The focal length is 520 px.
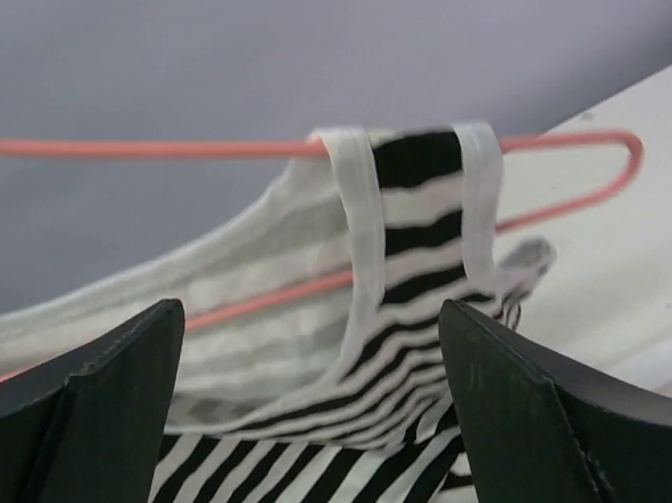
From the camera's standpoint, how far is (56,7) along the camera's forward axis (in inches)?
16.39

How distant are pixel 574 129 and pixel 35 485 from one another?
639 mm

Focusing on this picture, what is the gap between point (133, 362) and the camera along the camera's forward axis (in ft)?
0.35

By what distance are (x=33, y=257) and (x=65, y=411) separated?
605mm

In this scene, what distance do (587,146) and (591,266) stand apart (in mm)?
156

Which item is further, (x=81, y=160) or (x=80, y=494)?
(x=81, y=160)

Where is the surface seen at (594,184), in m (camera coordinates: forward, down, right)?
(0.549, -0.070, 0.270)

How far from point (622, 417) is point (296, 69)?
50.2 centimetres

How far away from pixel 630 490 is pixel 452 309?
0.08 meters

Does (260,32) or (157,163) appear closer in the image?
(260,32)

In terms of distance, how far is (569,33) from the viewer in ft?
1.90

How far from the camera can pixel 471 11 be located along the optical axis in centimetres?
52.7

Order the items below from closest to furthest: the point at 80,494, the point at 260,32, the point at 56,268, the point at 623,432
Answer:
1. the point at 623,432
2. the point at 80,494
3. the point at 260,32
4. the point at 56,268

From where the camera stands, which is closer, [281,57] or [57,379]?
[57,379]

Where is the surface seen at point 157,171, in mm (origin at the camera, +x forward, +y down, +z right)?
(560, -88, -196)

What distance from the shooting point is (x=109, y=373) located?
95 mm

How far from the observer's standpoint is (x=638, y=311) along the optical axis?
0.46 m

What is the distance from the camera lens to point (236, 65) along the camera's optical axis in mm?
498

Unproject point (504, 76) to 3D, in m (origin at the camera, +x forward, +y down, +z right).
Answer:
(0.597, -0.201, 0.192)

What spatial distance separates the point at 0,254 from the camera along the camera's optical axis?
57.9cm

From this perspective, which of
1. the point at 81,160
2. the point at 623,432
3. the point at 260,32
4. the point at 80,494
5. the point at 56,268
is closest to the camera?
the point at 623,432

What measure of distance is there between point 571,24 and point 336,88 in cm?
27.1

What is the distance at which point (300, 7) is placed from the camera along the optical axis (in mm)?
475
